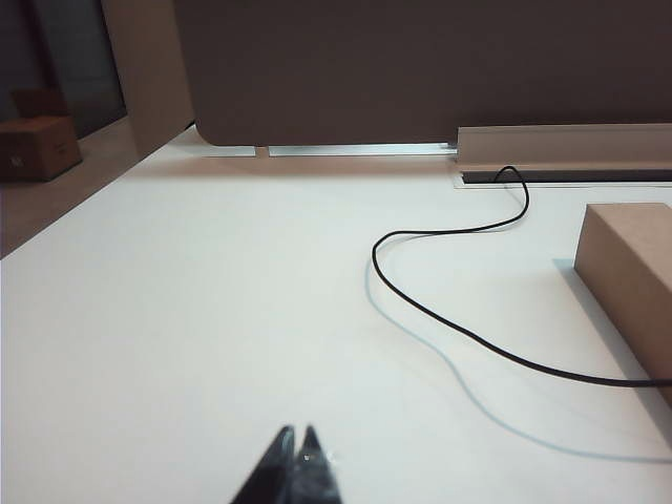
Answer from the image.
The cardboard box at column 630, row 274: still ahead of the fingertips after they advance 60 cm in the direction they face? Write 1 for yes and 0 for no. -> 0
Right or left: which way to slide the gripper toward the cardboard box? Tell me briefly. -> Right, judging by the image.
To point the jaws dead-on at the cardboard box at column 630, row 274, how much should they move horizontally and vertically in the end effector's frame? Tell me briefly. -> Move 21.7 cm to the right and 10.5 cm down.
